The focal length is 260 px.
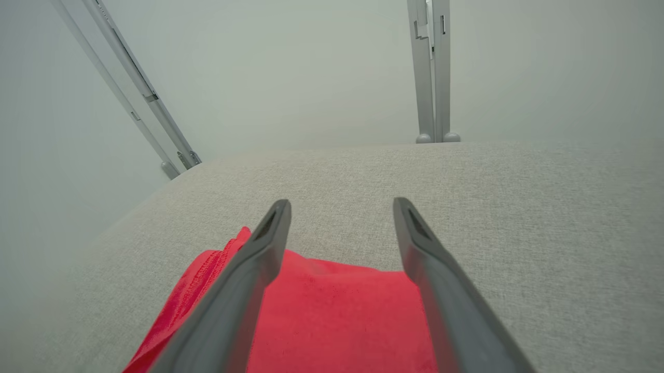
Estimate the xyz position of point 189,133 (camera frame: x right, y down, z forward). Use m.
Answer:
(-0.601, -0.220, 1.078)

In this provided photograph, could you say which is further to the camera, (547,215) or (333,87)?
(333,87)

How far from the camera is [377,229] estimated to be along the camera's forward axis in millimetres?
257

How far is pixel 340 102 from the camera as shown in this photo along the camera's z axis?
719 millimetres

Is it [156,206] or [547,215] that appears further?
[156,206]

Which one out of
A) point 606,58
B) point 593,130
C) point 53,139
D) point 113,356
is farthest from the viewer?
point 53,139

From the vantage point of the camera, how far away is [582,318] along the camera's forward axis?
0.153 m

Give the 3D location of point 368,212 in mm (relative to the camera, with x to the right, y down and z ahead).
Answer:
(41, 30, 283)

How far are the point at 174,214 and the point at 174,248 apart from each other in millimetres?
102

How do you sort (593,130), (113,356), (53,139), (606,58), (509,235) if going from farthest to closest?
(53,139) > (593,130) > (606,58) > (113,356) > (509,235)

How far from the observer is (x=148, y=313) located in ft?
0.848

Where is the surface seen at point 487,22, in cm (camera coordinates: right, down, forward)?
(30.6, -32.0, 48.8)

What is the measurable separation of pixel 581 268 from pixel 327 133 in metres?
0.687

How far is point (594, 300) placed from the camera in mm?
158

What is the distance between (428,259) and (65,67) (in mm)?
1202

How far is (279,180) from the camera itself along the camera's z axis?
401 mm

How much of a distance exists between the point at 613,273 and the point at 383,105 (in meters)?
0.579

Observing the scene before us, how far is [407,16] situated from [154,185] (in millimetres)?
1074

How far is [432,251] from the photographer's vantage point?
0.079 meters

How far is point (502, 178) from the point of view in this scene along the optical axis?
273 millimetres

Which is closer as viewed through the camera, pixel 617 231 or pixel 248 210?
pixel 617 231

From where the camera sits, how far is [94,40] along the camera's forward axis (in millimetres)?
874

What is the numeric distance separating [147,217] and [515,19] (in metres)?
0.761
